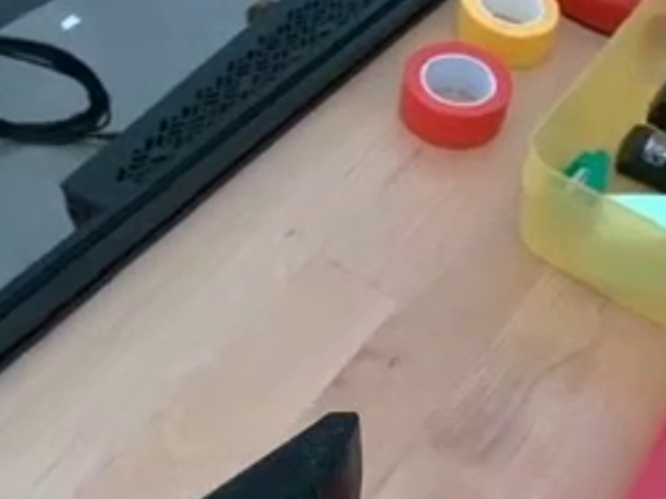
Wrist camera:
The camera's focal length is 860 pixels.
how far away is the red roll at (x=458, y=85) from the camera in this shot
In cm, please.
That's 48.6 centimetres.

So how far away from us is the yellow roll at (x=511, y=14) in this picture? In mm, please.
The depth is 542 millimetres.

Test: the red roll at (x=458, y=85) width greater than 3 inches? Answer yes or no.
No

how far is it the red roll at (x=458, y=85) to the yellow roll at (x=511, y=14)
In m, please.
Around 0.088 metres, point to point.

